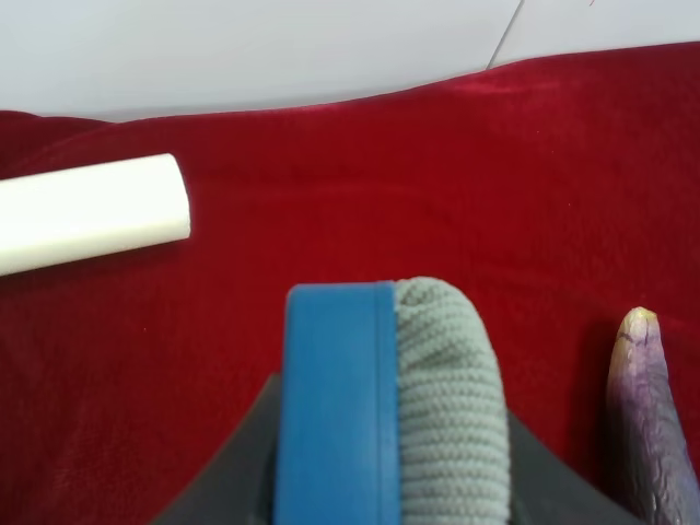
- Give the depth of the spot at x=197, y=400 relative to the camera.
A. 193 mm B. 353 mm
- B.
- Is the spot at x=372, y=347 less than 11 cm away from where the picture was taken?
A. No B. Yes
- B.
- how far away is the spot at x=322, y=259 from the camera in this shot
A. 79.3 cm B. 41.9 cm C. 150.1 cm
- B.
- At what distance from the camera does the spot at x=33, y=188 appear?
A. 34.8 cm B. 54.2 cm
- A.
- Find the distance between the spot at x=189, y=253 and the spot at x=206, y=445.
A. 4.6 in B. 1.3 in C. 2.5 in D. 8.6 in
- A.
